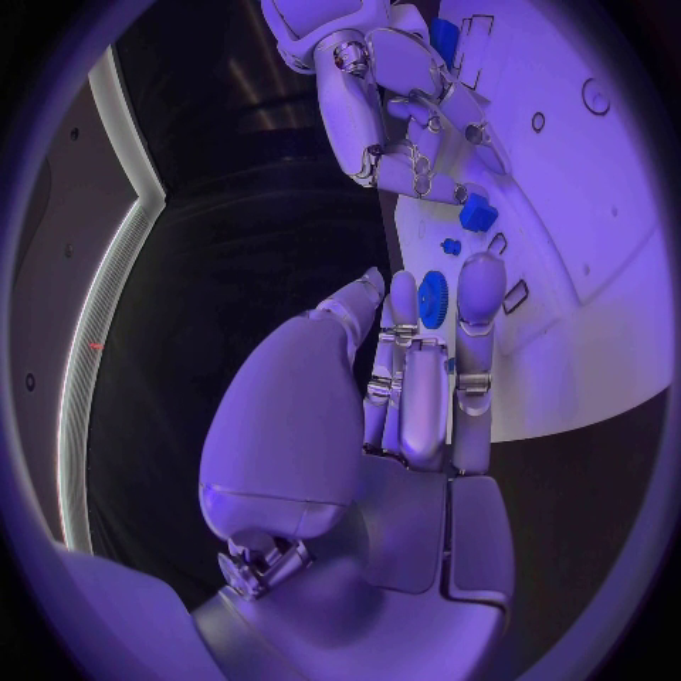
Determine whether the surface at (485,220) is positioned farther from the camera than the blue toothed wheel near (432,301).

Nope

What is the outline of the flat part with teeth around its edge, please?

Round, like a disc

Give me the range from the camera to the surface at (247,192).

About 31.6 inches.

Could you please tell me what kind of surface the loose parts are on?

A pale, smooth tabletop

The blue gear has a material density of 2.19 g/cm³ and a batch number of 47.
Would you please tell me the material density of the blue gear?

The blue gear's material density is 2.19 g/cm³.

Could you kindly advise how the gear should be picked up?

Grip it gently by its opposite edges, taking care not to damage the teeth.

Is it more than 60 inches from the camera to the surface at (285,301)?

Nope

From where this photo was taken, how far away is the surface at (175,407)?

Estimated at 19.5 inches.

